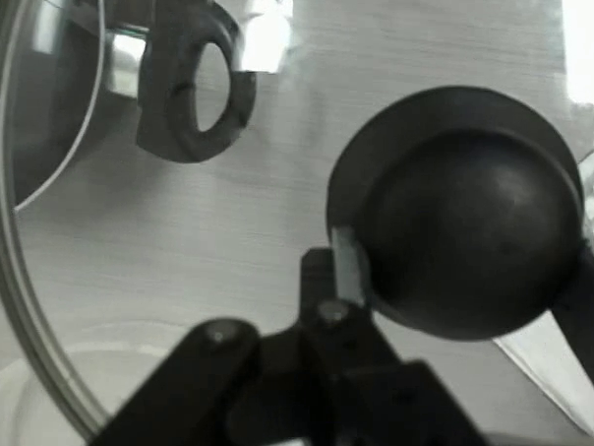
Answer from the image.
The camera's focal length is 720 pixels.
[INFO] deeper object, the point at (x=273, y=221) vs the point at (x=185, y=349): the point at (x=273, y=221)
[INFO] deeper object, the point at (x=147, y=128) vs the point at (x=263, y=179): the point at (x=263, y=179)
[INFO] deeper object, the point at (x=413, y=36) vs the point at (x=250, y=256): the point at (x=250, y=256)
[INFO] estimated 3D distance, the point at (x=147, y=128) to the point at (x=250, y=256): 155 millimeters
[INFO] camera-to-point at (x=297, y=235) distance: 471 millimeters
[INFO] direct distance the point at (x=185, y=349)–the point at (x=413, y=36): 337 millimeters
